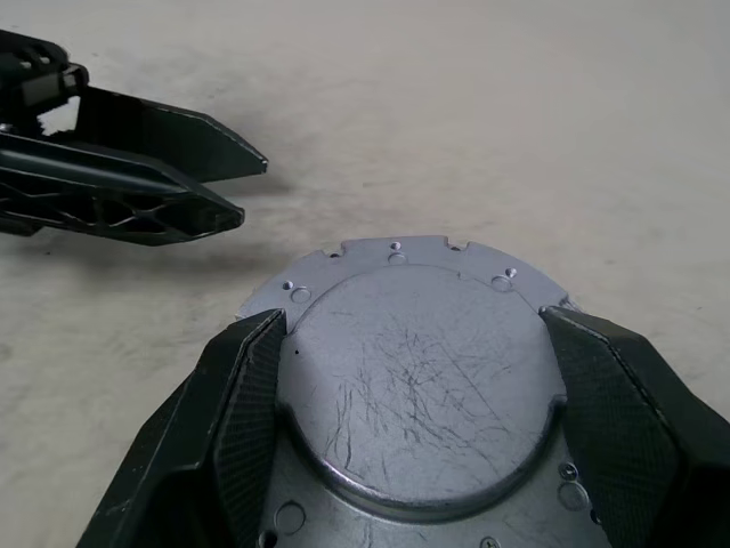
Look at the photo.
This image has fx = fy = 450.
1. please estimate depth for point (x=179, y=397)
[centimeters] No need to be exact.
7 cm
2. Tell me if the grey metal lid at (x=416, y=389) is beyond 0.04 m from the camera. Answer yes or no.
Yes
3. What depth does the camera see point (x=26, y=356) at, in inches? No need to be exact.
5 in
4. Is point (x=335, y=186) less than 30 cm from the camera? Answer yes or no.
Yes
